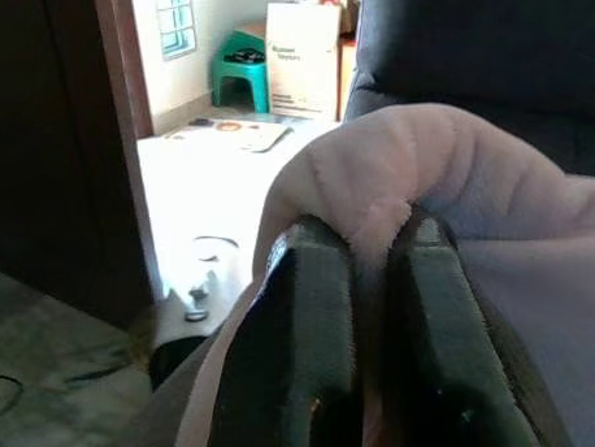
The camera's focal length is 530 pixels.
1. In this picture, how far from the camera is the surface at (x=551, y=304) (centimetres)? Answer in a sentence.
The camera sees the surface at (x=551, y=304) at a depth of 9.4 cm.
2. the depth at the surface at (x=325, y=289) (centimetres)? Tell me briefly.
The depth of the surface at (x=325, y=289) is 6.8 cm.
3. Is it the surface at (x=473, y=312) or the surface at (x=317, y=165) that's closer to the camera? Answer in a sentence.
The nearer to the camera, of the surface at (x=473, y=312) and the surface at (x=317, y=165), is the surface at (x=473, y=312).
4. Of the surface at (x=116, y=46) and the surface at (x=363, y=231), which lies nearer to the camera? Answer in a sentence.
For the surface at (x=116, y=46) versus the surface at (x=363, y=231), closer to the camera is the surface at (x=363, y=231).
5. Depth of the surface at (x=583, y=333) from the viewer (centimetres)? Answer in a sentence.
From the look of it, the surface at (x=583, y=333) is 8.9 cm from the camera.
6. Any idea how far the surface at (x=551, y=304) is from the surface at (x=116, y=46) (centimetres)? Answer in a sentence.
distance from the surface at (x=551, y=304) to the surface at (x=116, y=46) is roughly 94.5 cm
